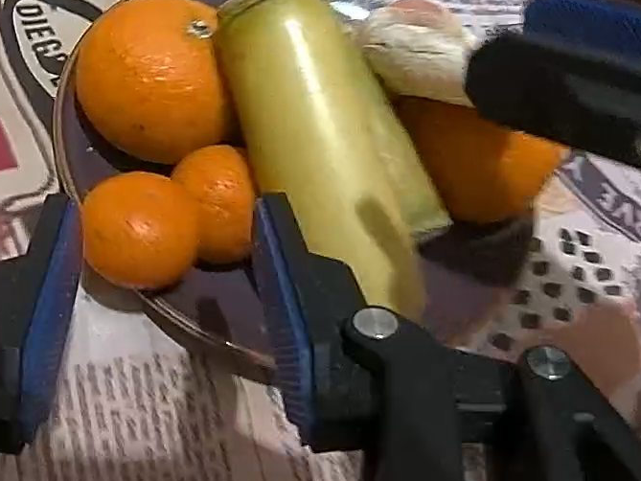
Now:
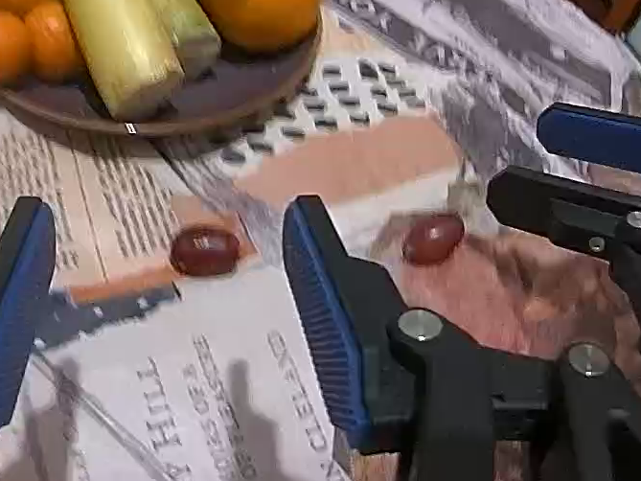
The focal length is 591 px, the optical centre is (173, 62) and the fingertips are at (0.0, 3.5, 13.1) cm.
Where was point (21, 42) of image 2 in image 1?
[190, 236]
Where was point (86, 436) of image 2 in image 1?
out of view
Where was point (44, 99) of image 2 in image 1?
[211, 310]
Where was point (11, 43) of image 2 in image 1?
[177, 239]
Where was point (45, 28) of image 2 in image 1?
[214, 193]
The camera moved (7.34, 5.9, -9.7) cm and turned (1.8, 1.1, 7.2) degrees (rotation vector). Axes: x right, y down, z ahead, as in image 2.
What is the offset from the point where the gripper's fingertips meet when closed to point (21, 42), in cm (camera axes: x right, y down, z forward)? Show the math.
In image 1: (190, 236)
Lens distortion: small
Without the rotation = (190, 236) rotated by (-1.8, -1.1, -7.2) degrees = (202, 253)
Parallax in y = 253 - 42 = 211 px
Pixels from centre = 253 - 62 = 191 px
Depth = (focal length * move down - pixels from centre * move ahead) / parallax = (591 * 5.9 - 191 * (-9.7)) / 211 = (3486.9 - (-1852.7)) / 211 = 5339.6 / 211 = 25.3 cm
Right of the camera = (x - centre x) * depth / focal length = (21 - 173) * 25.3 / 591 = -6.5 cm
Down from the camera = (y - centre y) * depth / focal length = (42 - 62) * 25.3 / 591 = -0.9 cm
Offset = (right, down, depth) - fingertips = (-6.5, -0.9, 25.3) - (0.0, 3.5, 13.1) = (-6.5, -4.4, 12.2) cm
Between the fingers? no
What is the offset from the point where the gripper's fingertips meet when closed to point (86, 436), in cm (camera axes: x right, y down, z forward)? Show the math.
In image 1: out of view, so can't triangulate
Estimated depth: about 16.5 cm
Right of the camera: about -2.9 cm
Down from the camera: about 12.3 cm
Offset = (right, down, depth) - fingertips = (-2.9, 12.3, 16.5) - (0.0, 3.5, 13.1) = (-2.9, 8.8, 3.4) cm
Between the fingers? no
